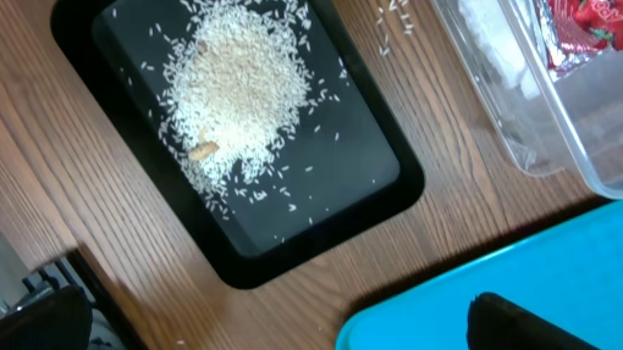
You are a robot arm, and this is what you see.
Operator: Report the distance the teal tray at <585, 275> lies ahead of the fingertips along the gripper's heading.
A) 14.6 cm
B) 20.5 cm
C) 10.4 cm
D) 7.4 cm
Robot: B
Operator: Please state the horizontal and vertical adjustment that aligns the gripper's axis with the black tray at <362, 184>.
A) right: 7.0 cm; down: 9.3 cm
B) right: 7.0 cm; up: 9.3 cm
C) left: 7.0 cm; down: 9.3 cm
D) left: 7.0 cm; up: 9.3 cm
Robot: A
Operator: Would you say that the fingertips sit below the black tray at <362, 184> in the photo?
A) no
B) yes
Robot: B
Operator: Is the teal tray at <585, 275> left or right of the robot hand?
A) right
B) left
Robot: A
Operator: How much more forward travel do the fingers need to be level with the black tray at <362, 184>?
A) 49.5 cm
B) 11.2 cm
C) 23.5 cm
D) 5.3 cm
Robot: C
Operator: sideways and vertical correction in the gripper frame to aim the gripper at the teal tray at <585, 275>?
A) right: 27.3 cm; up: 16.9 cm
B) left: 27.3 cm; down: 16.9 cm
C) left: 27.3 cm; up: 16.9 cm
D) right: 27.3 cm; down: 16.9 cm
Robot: D
